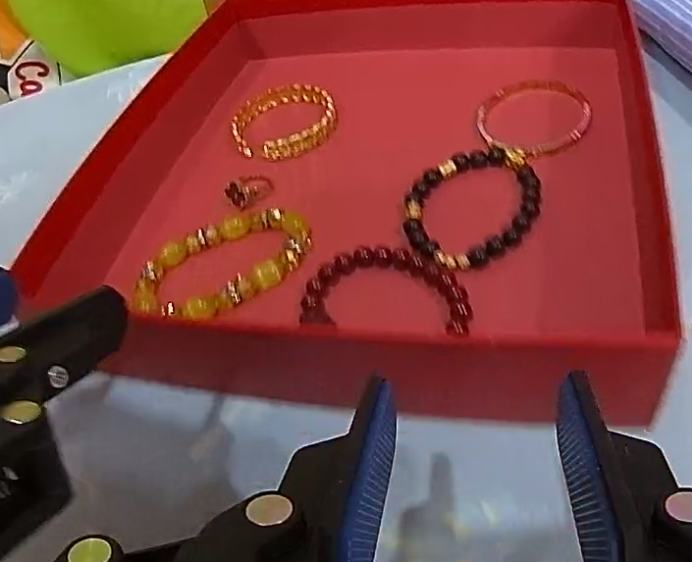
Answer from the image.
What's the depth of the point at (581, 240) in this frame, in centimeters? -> 22.3 centimeters
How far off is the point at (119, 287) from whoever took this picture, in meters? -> 0.271 meters
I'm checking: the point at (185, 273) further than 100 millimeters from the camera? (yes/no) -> Yes
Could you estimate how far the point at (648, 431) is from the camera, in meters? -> 0.168 meters
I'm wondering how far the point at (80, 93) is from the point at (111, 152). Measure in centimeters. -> 15.5 centimeters
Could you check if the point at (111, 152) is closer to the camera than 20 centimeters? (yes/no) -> No
